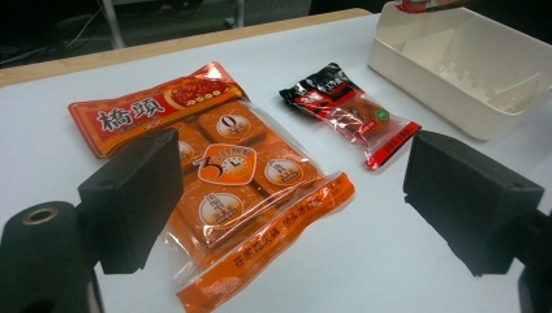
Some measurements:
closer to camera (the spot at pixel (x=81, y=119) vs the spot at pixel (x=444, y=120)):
the spot at pixel (x=81, y=119)
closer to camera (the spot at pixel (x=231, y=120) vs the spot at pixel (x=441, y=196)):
the spot at pixel (x=441, y=196)
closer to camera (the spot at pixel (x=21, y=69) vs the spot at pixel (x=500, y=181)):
the spot at pixel (x=500, y=181)
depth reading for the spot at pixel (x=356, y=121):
13.1 in
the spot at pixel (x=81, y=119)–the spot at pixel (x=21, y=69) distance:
7.0 in
